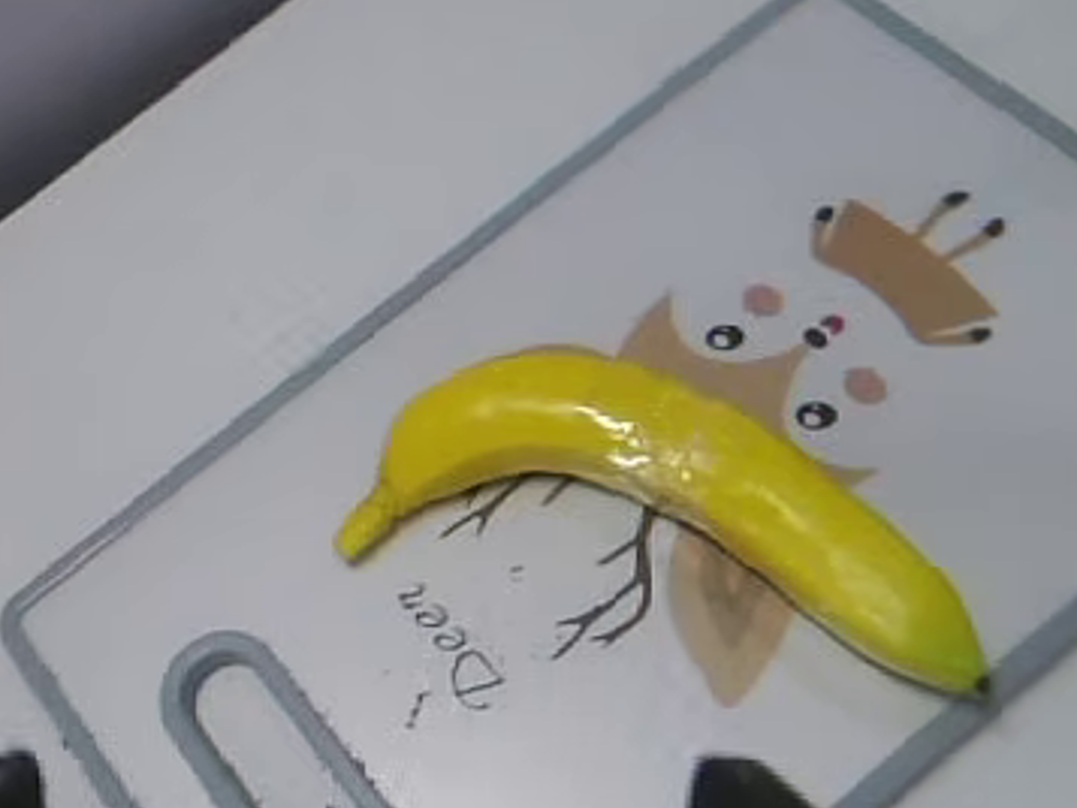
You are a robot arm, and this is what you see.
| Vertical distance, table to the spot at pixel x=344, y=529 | 2 cm. |
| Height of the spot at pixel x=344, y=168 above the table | 0 cm. |
